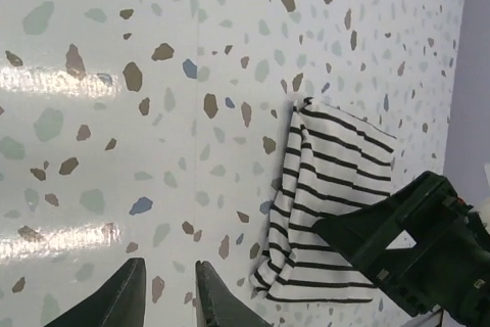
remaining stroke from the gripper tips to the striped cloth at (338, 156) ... 0.235 metres
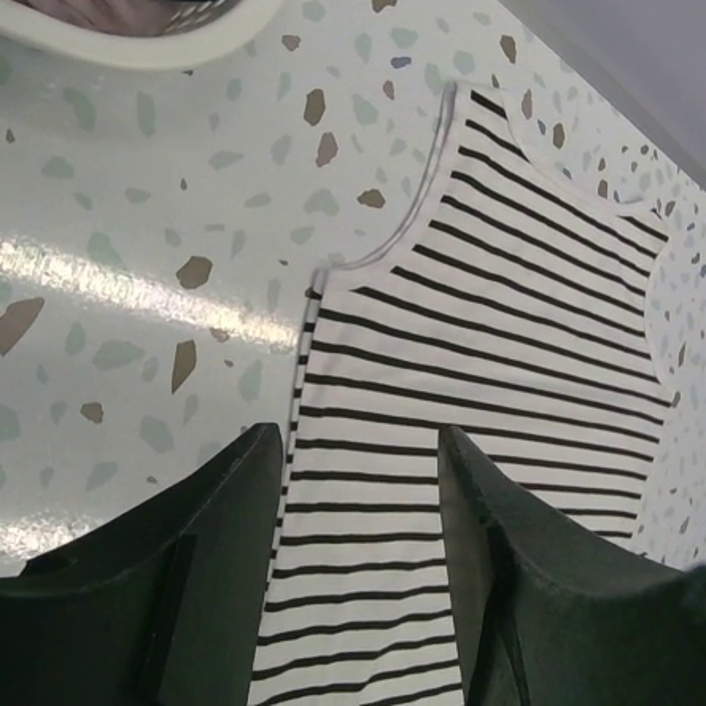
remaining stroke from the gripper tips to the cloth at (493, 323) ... 0.216 metres
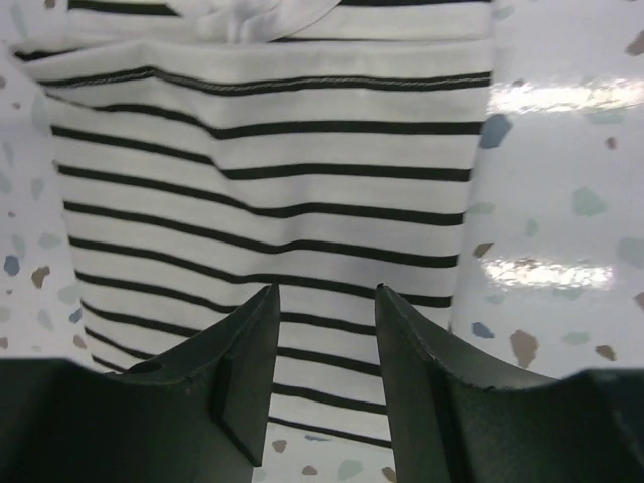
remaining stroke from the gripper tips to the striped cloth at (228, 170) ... 0.075 metres
